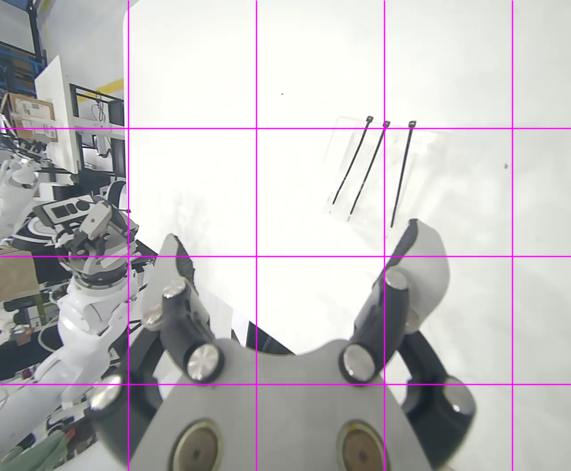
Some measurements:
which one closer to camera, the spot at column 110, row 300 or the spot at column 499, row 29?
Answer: Looks like the spot at column 499, row 29.
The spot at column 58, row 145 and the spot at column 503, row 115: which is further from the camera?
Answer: That would be the spot at column 58, row 145.
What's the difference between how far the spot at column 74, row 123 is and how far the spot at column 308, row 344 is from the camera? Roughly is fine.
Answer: About 85 centimeters further away.
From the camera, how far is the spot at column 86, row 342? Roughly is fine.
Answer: I'd say 37 centimeters.
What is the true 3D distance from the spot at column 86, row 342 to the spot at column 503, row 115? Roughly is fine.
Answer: Around 66 centimeters, point to point.
